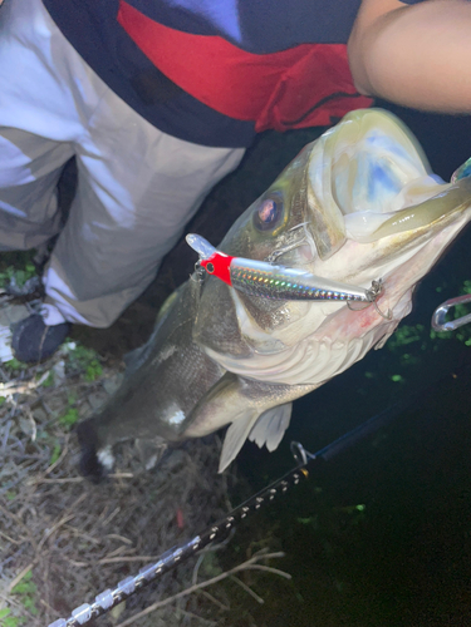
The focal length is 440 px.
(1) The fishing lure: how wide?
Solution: 1.8 centimeters
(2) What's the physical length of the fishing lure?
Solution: 11.5 centimeters
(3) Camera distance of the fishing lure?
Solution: 25.8 centimeters
